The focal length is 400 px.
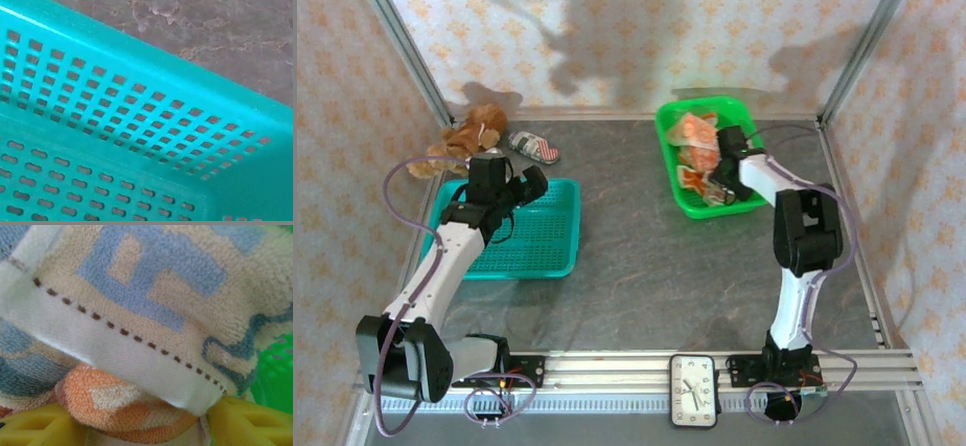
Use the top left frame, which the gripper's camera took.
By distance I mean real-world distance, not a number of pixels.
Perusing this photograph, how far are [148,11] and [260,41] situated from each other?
10.1 centimetres

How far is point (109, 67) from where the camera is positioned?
0.620 feet

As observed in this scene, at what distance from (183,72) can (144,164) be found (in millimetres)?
101

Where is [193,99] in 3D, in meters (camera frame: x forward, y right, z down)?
(0.195, 0.023, -0.006)

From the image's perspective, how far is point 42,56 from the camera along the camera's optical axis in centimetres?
19.5

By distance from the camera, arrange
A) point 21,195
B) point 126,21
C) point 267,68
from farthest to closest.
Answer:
point 267,68 > point 126,21 > point 21,195

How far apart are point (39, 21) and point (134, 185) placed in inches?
5.47

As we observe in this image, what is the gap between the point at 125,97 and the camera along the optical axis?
0.210 metres

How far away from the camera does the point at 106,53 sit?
0.182 m

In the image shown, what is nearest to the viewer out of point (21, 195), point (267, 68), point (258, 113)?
point (258, 113)

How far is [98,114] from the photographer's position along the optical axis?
0.234 meters

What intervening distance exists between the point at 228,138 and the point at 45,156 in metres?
0.119

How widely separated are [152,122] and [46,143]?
3.08 inches

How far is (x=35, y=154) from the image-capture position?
0.263 m

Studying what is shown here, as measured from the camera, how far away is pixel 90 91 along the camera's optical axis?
21.3 centimetres

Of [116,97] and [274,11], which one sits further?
[274,11]

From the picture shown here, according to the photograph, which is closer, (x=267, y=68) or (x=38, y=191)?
(x=38, y=191)

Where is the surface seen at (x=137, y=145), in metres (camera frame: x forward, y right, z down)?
(0.255, -0.005, 0.021)

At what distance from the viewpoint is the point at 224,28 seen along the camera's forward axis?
329 mm

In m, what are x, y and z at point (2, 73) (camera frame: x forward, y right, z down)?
(0.219, -0.076, -0.020)

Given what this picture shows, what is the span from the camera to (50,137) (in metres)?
0.264

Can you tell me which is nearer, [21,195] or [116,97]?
[116,97]

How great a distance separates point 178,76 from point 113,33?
1.42 inches
